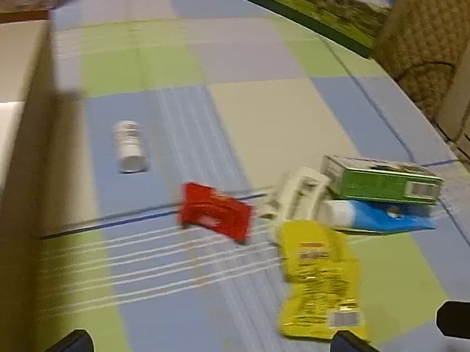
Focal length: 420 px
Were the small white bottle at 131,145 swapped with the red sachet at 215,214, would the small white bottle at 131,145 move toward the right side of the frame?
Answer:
Yes.
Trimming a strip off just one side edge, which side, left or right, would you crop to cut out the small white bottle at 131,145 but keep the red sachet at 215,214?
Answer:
Left.
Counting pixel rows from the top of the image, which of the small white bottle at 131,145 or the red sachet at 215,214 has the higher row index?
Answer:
The red sachet.
